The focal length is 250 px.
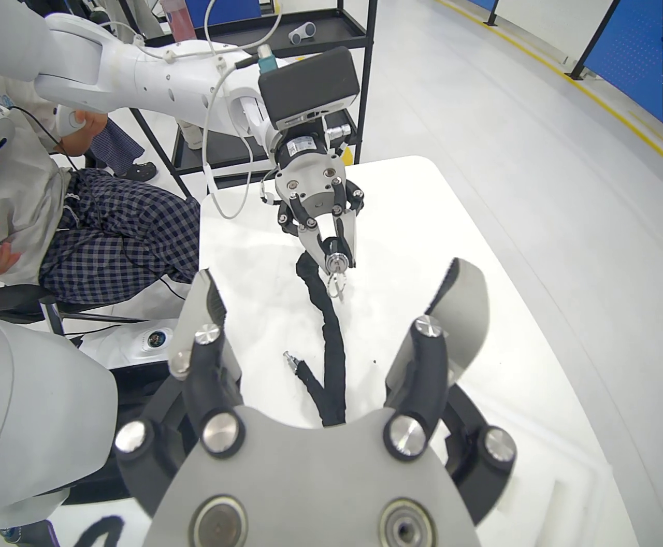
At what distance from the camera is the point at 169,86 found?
28.7 cm

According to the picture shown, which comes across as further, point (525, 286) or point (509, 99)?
point (509, 99)

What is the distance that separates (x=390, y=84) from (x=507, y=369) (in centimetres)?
248.6

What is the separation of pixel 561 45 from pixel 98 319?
172.33 inches

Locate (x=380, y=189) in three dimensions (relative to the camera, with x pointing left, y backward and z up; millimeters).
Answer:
(-145, -602, 184)

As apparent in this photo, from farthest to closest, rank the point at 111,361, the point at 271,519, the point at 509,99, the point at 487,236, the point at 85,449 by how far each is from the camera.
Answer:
the point at 509,99 > the point at 487,236 > the point at 111,361 > the point at 85,449 > the point at 271,519

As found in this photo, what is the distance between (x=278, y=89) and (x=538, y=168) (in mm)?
2045

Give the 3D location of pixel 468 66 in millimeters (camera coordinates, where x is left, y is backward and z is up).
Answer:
(-1455, -2258, 1960)

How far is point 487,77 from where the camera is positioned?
213.7 cm

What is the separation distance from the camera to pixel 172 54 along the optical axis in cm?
27.1

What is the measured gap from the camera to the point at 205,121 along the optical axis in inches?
12.52

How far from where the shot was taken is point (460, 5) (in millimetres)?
3152

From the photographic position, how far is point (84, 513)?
1.618 feet

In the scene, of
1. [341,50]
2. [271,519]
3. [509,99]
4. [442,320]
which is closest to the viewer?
[271,519]

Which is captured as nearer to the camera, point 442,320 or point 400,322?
point 442,320

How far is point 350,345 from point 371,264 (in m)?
0.17

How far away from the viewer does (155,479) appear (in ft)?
0.18

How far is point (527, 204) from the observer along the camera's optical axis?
1358mm

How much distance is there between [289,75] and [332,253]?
13.8cm

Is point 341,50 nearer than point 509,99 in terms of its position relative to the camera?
Yes

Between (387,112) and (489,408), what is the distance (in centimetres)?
209.5

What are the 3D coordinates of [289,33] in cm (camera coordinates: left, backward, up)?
(10.9, -81.7, 80.9)

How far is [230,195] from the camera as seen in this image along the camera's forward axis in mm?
607
